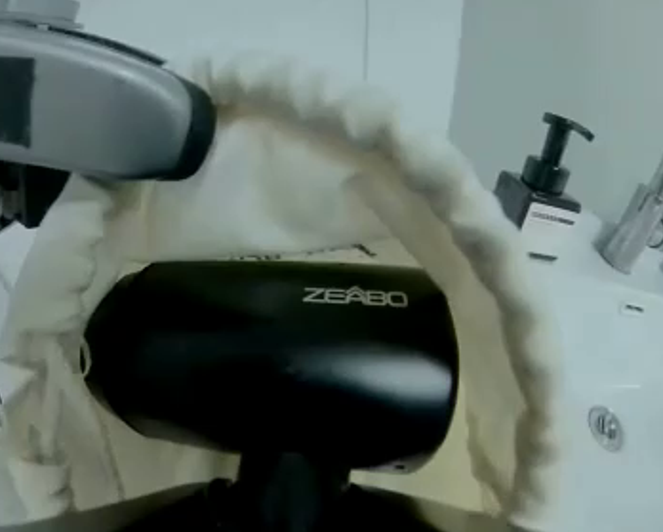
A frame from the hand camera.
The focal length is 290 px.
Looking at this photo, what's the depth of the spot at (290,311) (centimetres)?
I'd estimate 8.6 cm.
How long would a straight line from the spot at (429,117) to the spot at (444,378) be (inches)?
Close to 13.1 in.
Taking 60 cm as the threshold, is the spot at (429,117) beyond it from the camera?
No.
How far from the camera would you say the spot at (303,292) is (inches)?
Roughly 3.5 in.
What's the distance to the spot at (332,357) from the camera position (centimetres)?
I'd estimate 7.9 cm.
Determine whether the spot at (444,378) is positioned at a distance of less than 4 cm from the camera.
No.
